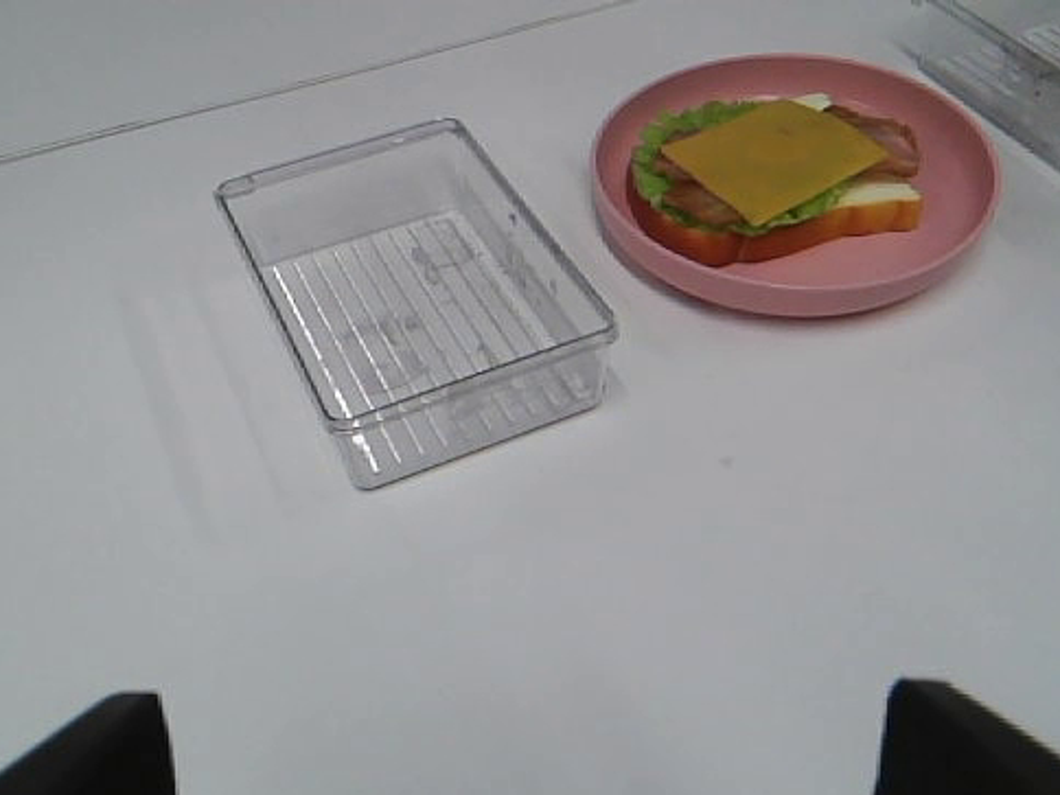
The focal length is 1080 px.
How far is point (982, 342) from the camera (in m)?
0.517
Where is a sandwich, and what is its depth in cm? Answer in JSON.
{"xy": [747, 180], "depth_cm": 55.5}
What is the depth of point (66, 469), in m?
0.487
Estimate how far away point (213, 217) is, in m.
0.607
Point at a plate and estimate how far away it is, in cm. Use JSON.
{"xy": [848, 274], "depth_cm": 54.8}
